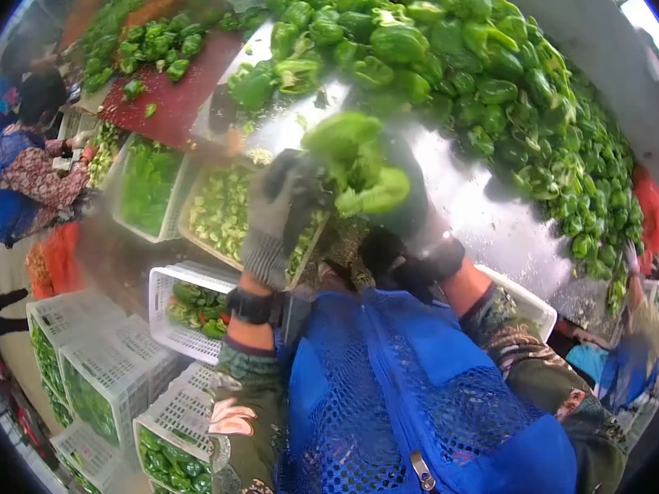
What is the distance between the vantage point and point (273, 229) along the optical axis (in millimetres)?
235

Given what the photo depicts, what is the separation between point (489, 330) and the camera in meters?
0.249

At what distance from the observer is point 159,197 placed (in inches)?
33.22

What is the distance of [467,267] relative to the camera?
0.268 metres

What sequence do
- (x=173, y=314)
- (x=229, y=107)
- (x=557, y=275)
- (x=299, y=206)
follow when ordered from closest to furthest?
1. (x=299, y=206)
2. (x=229, y=107)
3. (x=557, y=275)
4. (x=173, y=314)

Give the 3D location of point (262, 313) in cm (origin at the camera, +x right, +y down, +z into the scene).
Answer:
(-7.3, 7.3, 26.4)

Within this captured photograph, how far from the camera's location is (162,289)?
991 mm

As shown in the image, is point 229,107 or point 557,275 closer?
point 229,107

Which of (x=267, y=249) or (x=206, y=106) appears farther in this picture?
(x=206, y=106)

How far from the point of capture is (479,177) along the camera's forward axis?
0.630 metres

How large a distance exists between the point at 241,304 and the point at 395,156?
22.7cm

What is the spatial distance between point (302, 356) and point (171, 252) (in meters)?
1.225

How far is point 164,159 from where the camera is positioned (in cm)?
82.3

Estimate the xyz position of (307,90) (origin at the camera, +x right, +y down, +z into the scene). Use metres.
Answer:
(-0.062, -0.417, 0.585)

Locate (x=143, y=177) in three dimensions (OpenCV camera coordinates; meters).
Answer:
(-0.769, -0.270, 0.808)

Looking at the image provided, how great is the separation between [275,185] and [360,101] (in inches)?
20.25

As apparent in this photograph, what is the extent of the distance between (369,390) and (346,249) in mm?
960

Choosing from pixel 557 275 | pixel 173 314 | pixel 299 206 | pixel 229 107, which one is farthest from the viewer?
pixel 173 314

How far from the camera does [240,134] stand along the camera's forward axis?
23.00 inches

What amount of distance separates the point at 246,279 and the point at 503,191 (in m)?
0.758

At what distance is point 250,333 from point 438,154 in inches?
24.87

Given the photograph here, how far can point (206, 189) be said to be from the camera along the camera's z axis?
888 millimetres
